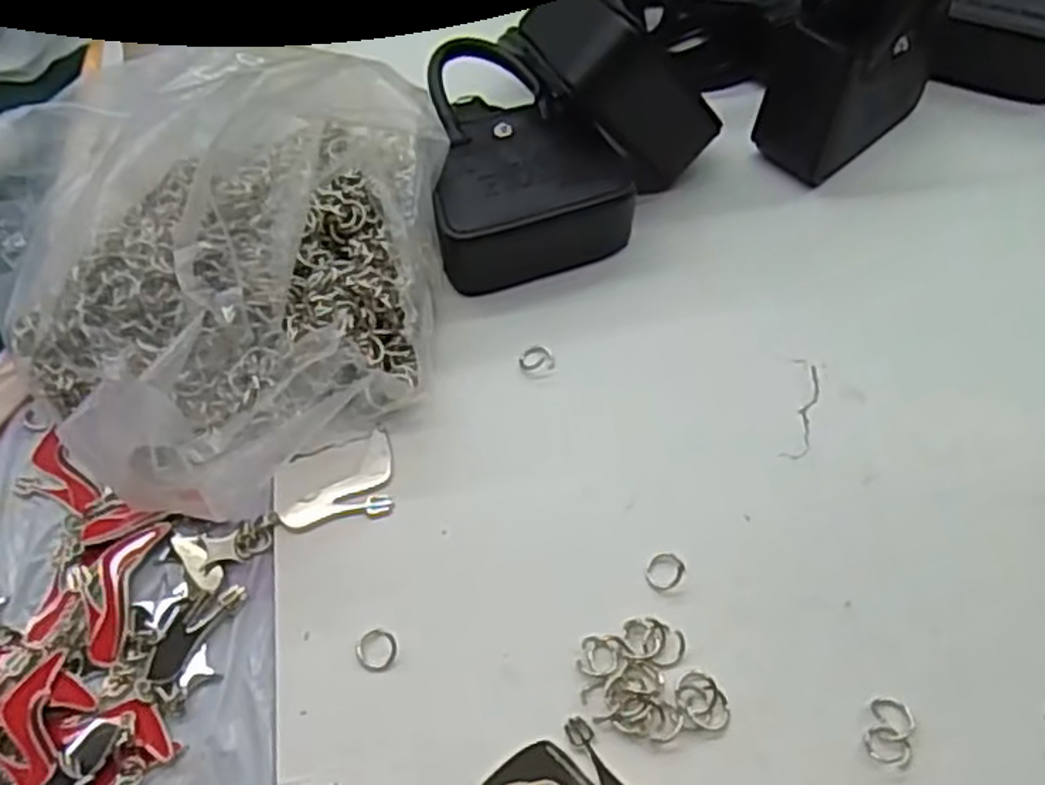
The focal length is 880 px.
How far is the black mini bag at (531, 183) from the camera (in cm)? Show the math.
Edge pixels: (483, 39), (483, 295)
Real size ≈ 10.3 cm
Size in the image = 295 - 39 = 256 px
Distance from the camera = focal length · real size / size in the image = 880 · 10.3 / 256 = 35.4 cm
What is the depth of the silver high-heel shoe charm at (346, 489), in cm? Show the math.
Edge pixels: (282, 527), (389, 437)
Real size ≈ 4.8 cm
Size in the image = √((389 - 282)² + (527 - 437)²) = 140 px
Distance from the camera = focal length · real size / size in the image = 880 · 4.8 / 140 = 30.2 cm
